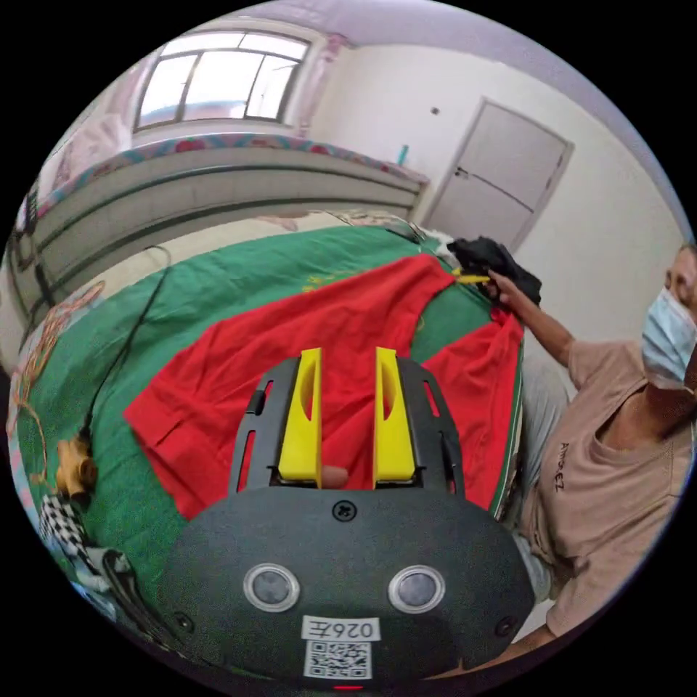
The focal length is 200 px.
How far is the point at (x=363, y=279) from me, looking through this camera, in millimetres?
442mm
By how much does the camera's distance to the point at (x=191, y=273) exceed its distance to the point at (x=351, y=406), in millimetres?
63mm
Work out which of the point at (x=286, y=308) and the point at (x=473, y=367) is closer to the camera.
the point at (x=286, y=308)
